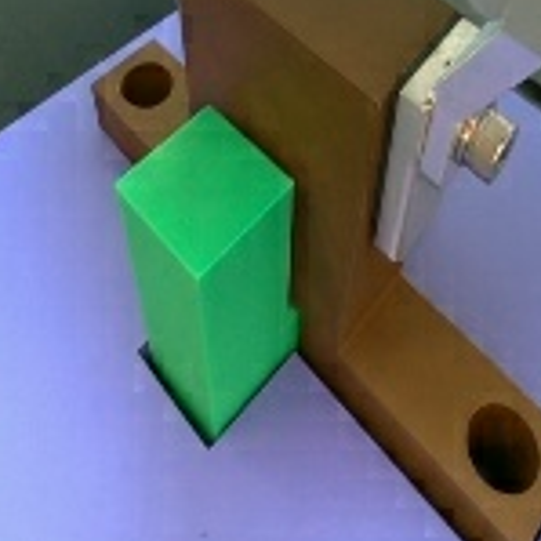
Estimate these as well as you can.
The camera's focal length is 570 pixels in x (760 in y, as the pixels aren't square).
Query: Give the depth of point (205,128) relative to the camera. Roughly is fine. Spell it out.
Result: fourteen centimetres
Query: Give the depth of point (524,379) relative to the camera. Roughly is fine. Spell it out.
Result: seventeen centimetres
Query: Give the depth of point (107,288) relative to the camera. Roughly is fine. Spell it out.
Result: eighteen centimetres
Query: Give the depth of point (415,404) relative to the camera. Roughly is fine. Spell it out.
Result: fifteen centimetres
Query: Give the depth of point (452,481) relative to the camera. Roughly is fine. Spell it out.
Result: fourteen centimetres
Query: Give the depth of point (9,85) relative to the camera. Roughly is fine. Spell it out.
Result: twenty-nine centimetres
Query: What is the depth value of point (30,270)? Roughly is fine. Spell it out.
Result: nineteen centimetres
